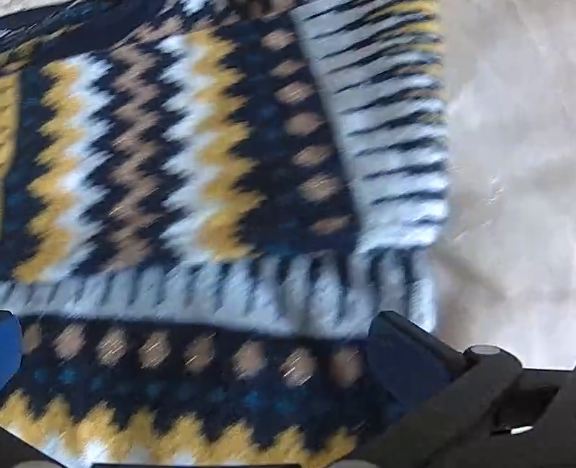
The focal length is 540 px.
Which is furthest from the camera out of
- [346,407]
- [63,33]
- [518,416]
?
[63,33]

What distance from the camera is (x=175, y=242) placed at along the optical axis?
0.604ft

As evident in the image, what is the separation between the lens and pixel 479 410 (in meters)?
0.075

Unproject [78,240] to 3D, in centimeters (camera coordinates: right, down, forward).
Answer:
(-7.7, 0.3, 18.8)

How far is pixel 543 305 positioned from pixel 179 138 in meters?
0.148

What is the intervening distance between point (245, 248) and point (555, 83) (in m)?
0.145

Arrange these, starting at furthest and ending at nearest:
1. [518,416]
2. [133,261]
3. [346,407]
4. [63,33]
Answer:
[63,33]
[133,261]
[346,407]
[518,416]

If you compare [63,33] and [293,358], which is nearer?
[293,358]

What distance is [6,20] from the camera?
10.65 inches

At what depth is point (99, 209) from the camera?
19.3cm

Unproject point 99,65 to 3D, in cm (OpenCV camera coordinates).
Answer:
(-8.6, -7.8, 22.9)

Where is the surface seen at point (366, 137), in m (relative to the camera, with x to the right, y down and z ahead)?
(0.029, -0.035, 0.192)

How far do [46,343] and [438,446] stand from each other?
5.84 inches

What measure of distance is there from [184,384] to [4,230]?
98 millimetres

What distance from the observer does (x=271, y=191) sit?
0.188 meters

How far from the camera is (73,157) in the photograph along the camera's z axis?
8.11 inches

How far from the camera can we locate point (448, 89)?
205 millimetres

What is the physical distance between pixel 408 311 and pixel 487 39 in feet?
0.422

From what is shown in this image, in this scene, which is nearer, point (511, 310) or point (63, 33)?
point (511, 310)

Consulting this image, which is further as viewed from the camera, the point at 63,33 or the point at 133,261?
the point at 63,33

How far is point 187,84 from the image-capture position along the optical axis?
21.9 cm

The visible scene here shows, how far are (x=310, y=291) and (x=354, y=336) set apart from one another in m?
0.021

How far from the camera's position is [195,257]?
0.181 metres
